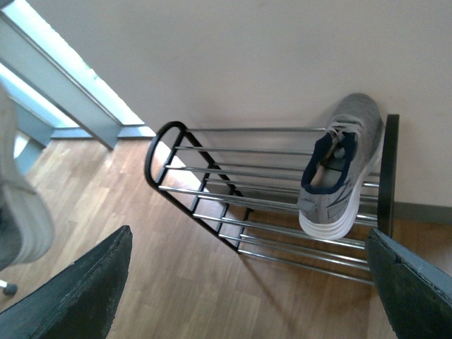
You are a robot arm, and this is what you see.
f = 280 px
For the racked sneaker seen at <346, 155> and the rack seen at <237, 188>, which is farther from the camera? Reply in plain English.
The rack is the more distant one.
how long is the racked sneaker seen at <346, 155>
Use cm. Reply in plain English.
About 25.0 centimeters, I think.
